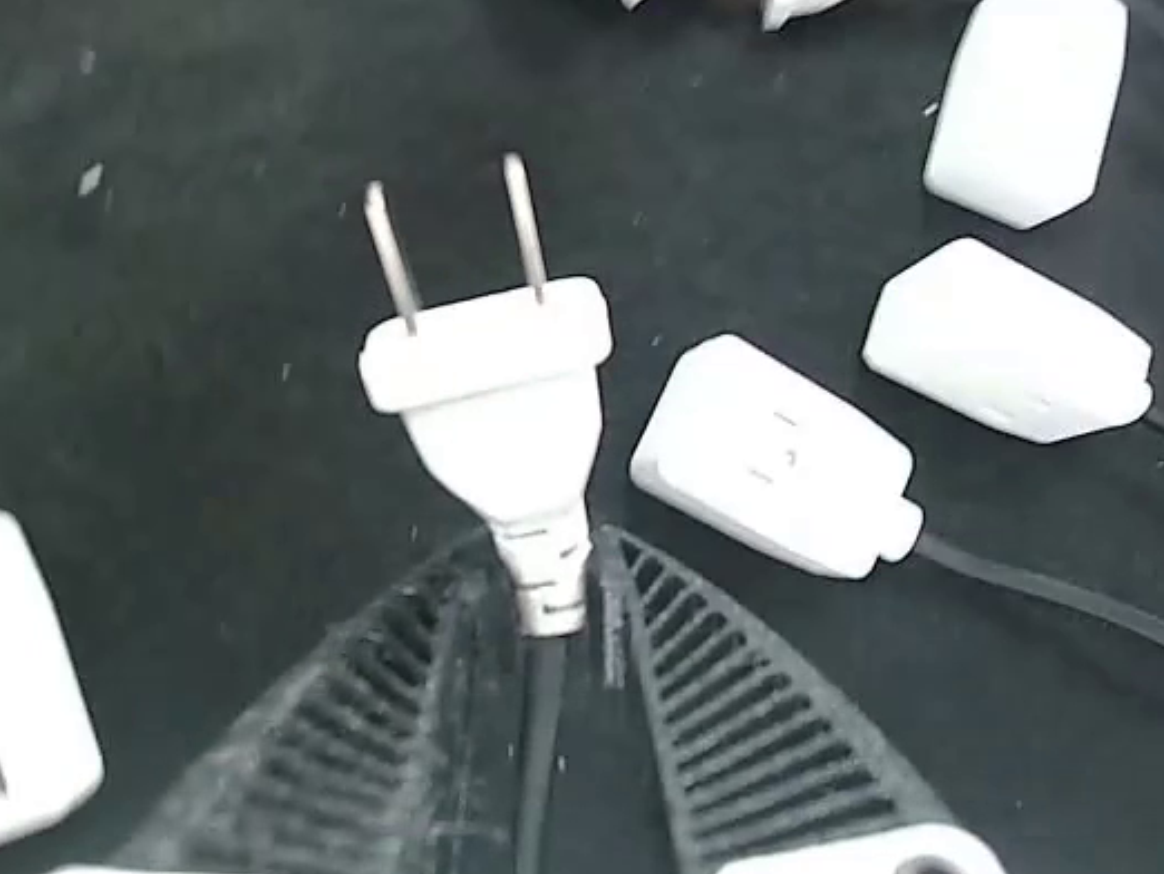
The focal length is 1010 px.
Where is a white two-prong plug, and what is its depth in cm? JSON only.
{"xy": [485, 364], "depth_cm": 9.8}
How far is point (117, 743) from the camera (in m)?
0.17
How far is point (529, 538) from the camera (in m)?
0.11
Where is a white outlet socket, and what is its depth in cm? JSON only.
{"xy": [777, 458], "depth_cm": 18.7}
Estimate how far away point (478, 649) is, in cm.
10.9
